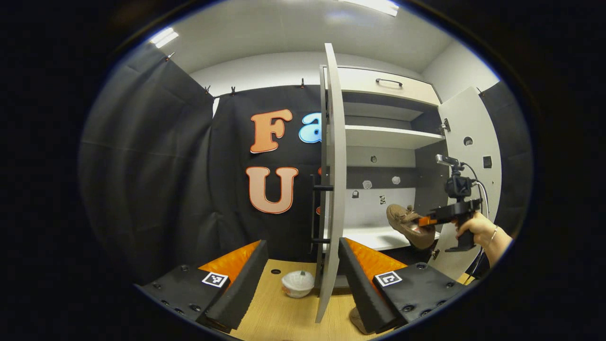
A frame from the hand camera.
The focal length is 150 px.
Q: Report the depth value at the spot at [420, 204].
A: 58.4 centimeters
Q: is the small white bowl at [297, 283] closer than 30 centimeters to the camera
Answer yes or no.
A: no
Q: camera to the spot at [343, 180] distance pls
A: 19.8 centimeters
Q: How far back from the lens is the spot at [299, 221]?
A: 83.0 centimeters
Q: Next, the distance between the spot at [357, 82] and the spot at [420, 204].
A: 70.9 centimeters
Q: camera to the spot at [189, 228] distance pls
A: 58.8 centimeters
